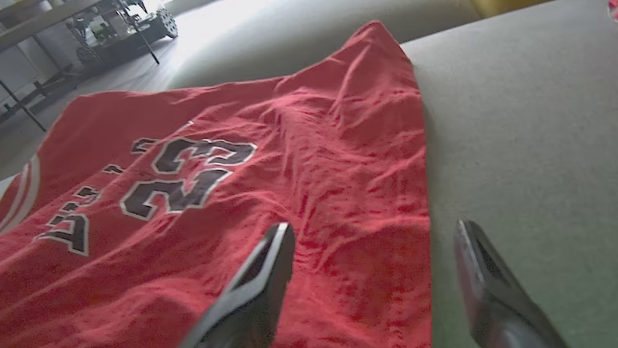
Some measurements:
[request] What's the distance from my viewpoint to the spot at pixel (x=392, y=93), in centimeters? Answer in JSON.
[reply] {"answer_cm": 26.7}
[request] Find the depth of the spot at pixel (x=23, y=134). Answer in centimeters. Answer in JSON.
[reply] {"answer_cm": 219.4}
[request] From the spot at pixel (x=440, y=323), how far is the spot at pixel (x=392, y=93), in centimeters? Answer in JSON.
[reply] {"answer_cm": 16.0}
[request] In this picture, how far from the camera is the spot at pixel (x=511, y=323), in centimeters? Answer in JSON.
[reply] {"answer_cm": 7.1}
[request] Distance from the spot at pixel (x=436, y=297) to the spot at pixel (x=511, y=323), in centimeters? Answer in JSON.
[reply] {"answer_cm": 9.9}
